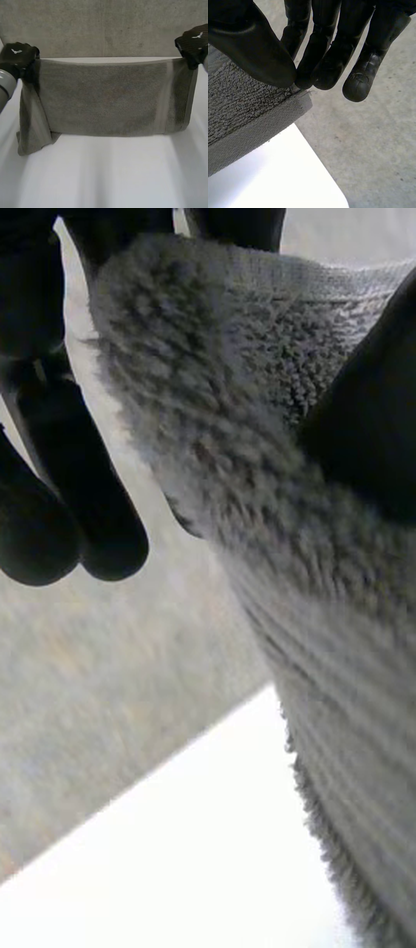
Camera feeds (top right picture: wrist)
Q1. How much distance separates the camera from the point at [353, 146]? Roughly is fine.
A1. 0.62 metres.

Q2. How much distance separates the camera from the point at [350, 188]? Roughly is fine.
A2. 0.65 metres.

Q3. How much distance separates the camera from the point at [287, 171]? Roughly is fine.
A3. 0.47 metres.

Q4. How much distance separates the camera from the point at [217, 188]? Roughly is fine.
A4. 0.29 metres.

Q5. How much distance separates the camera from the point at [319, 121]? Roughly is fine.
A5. 0.64 metres.

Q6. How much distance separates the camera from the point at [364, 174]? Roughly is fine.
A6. 0.62 metres.

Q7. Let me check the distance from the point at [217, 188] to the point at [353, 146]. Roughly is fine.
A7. 0.46 metres.

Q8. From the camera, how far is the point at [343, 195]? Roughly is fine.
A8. 0.65 metres.

